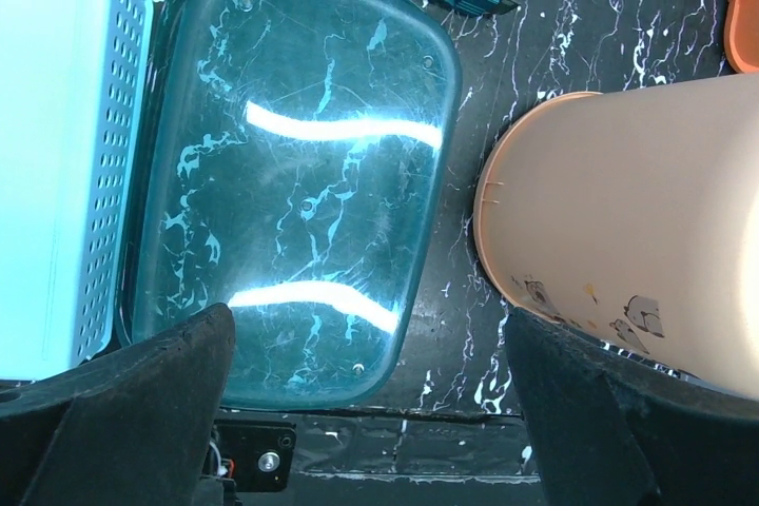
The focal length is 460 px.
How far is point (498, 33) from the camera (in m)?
0.427
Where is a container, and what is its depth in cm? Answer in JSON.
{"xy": [652, 234], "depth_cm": 27.3}
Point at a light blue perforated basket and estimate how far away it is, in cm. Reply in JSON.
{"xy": [40, 58], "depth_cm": 26.1}
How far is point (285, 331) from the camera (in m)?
0.420
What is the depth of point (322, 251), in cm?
41.6
